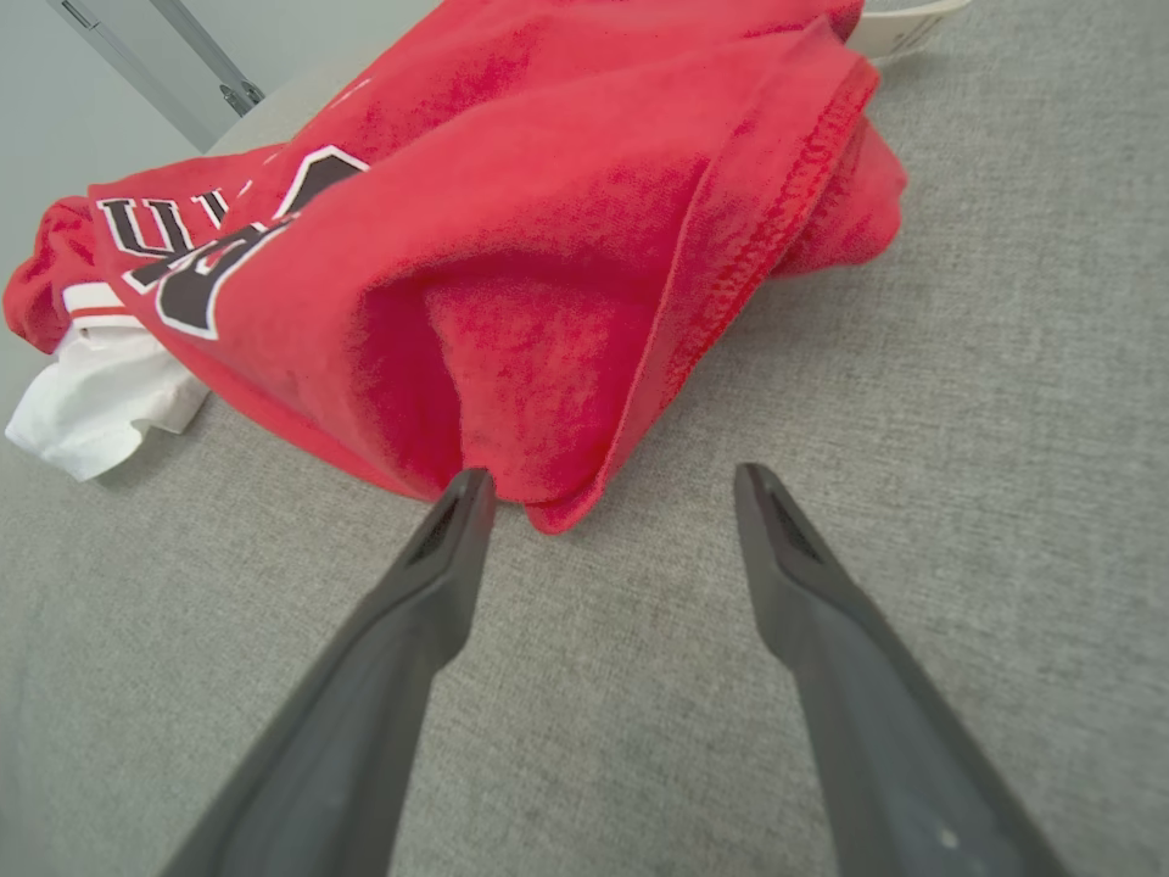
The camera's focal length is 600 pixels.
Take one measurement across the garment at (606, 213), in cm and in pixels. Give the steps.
Real span ~ 17.7 cm
Edge pixels: (235, 405), (876, 74)
Span in the image = sqrt((876 - 235)**2 + (405 - 74)**2) = 721 px
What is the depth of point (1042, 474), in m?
0.113
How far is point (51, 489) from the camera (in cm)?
27.4
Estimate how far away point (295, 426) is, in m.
0.168
